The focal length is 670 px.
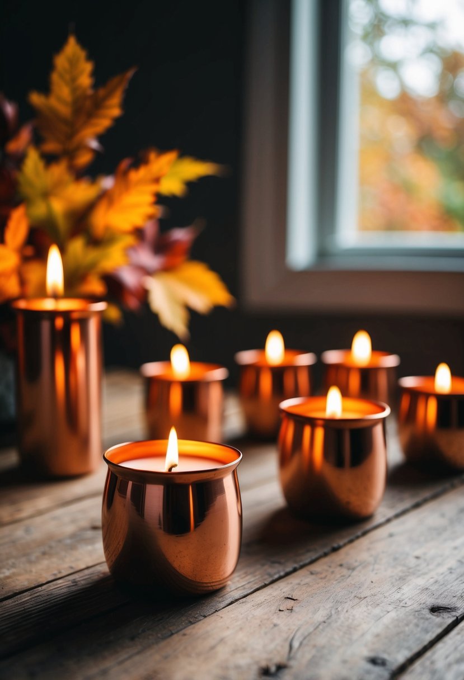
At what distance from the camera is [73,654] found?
436 mm

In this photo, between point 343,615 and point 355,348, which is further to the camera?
point 355,348

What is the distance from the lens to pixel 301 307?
1355 mm

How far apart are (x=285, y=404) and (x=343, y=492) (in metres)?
0.13

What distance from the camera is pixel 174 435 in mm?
539

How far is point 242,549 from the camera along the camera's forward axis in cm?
61

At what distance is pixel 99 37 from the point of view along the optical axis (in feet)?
4.91

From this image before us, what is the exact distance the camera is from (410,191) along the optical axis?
1405 mm

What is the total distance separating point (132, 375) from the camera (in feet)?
4.56

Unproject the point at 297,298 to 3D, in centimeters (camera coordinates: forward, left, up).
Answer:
(134, -13, 8)

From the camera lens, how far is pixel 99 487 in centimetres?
77

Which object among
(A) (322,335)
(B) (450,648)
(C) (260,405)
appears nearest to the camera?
(B) (450,648)

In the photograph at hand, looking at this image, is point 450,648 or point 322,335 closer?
point 450,648

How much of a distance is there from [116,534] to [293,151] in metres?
1.00

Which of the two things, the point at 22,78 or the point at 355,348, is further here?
the point at 22,78

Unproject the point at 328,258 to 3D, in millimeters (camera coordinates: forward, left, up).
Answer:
(1420, -205, 175)

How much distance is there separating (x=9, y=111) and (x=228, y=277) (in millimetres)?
669

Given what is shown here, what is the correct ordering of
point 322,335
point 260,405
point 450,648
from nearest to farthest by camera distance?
point 450,648 → point 260,405 → point 322,335

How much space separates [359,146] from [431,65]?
21 centimetres

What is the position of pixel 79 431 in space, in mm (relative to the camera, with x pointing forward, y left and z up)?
(790, 180, -108)

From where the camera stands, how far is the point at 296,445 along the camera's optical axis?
66 centimetres

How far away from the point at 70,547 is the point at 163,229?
101cm

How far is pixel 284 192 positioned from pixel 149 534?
3.17 feet
